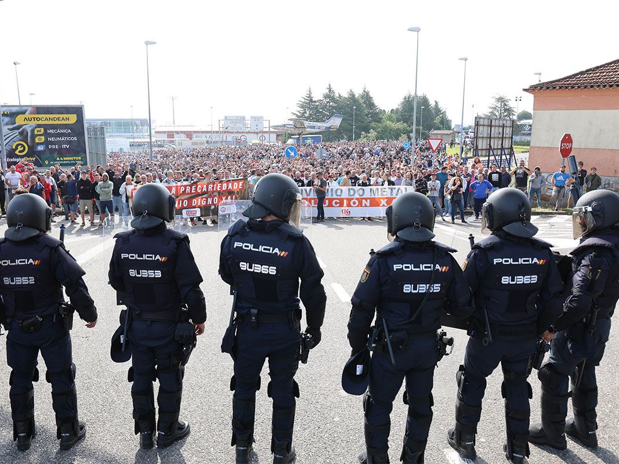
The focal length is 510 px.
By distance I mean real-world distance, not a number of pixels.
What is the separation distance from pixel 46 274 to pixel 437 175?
1605 centimetres

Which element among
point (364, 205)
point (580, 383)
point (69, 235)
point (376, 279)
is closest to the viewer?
point (376, 279)

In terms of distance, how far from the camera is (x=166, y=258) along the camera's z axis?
3.80m

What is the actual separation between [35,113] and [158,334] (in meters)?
24.1

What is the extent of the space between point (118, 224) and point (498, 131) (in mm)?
23659

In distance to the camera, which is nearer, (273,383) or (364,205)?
(273,383)

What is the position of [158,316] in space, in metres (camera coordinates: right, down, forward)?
(-1.17, 0.65, 3.86)

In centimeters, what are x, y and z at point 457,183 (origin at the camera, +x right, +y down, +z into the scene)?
(481, -158, 1657)

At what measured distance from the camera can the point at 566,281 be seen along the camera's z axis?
403cm

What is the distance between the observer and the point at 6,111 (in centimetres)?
2333

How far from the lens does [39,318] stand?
12.3 ft

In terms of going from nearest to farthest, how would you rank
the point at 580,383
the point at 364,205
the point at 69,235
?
the point at 580,383 → the point at 69,235 → the point at 364,205

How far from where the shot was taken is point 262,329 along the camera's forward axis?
3662 millimetres

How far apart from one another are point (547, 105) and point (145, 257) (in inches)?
912

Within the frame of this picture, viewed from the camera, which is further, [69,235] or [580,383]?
[69,235]

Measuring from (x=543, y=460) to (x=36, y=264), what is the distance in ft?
13.5

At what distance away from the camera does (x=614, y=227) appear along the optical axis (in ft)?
13.4

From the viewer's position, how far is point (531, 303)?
12.2ft

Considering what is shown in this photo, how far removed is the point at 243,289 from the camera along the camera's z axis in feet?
12.2

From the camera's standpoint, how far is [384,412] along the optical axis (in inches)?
142

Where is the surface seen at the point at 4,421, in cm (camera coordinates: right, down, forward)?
(-260, 162, 424)

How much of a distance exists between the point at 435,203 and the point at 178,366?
1436cm

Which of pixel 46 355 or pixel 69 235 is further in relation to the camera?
pixel 69 235
